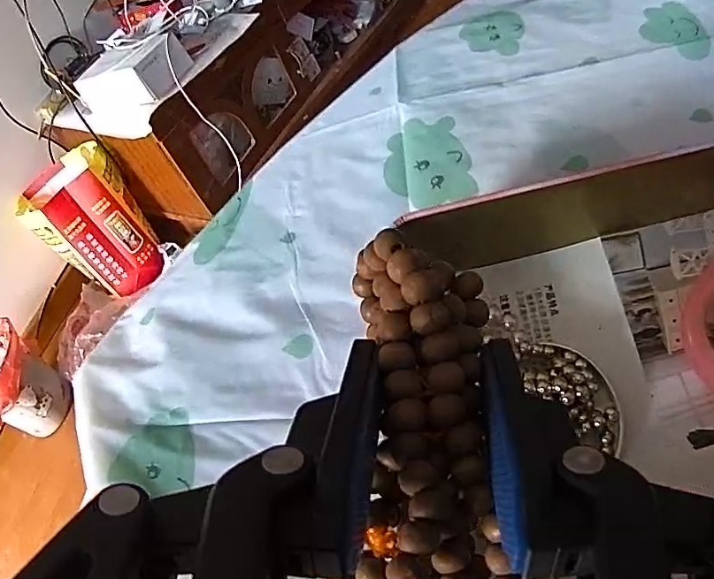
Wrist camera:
Operator: how far away is the spot at x=441, y=194 from the camera in this shot
Robot: 26.5 cm.
Operator: Depth order question: does the spot at x=264, y=182 come after the spot at x=378, y=2 going away from the camera? Reply YES or NO.
Robot: NO.
Operator: Could you estimate how far the spot at x=5, y=164 is from the camera?
Robot: 111.1 cm.
